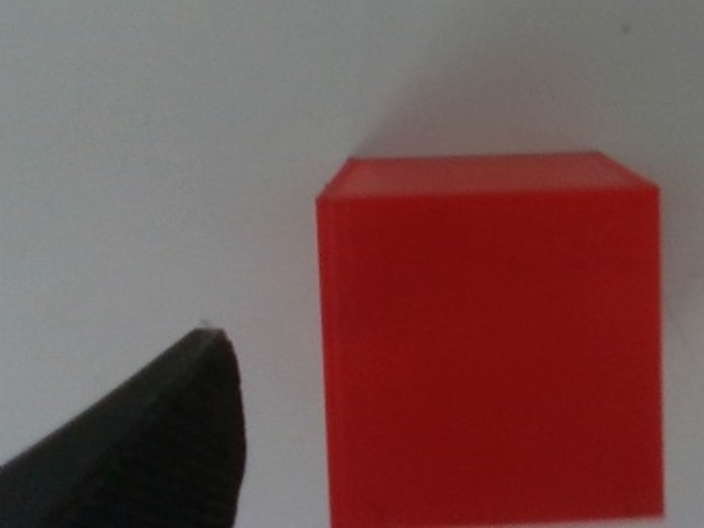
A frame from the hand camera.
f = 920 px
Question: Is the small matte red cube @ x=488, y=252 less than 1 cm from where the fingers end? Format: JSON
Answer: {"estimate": false}

